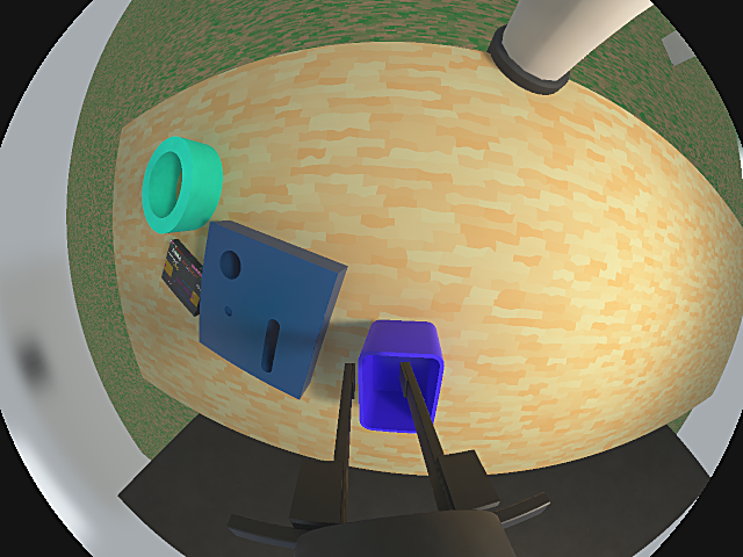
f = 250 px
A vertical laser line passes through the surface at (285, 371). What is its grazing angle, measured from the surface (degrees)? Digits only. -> 90
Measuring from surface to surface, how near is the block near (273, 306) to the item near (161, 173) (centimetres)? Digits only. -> 2.8
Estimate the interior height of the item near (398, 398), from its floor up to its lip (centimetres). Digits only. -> 5.8
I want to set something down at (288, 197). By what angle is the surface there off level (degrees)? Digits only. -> 0
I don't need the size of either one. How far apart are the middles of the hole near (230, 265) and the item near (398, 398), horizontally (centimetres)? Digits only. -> 19.3
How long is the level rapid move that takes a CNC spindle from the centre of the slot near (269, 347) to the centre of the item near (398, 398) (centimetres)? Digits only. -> 13.0
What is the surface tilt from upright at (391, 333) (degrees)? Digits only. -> 0
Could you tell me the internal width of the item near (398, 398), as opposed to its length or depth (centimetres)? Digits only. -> 5.9
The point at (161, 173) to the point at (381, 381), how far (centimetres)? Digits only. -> 36.4
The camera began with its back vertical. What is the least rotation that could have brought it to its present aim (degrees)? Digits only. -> 75
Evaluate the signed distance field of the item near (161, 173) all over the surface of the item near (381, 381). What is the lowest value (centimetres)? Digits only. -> 21.9
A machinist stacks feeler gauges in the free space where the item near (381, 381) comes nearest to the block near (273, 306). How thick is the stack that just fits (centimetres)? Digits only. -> 4.0
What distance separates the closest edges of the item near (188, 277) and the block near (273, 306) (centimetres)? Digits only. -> 1.0
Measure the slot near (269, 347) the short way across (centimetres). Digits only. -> 1.4
